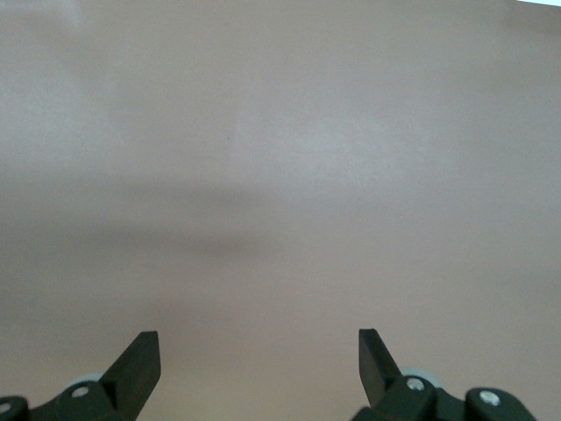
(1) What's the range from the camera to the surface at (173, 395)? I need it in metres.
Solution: Somewhere near 0.649m.
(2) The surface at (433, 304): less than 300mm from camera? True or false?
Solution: false
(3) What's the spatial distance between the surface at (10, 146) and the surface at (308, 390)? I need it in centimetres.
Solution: About 69.5cm.
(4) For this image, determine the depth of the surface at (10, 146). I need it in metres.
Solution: 0.581m from the camera.
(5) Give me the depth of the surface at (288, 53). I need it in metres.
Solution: The surface at (288, 53) sits about 0.563m away.
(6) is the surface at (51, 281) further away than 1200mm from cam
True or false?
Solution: false
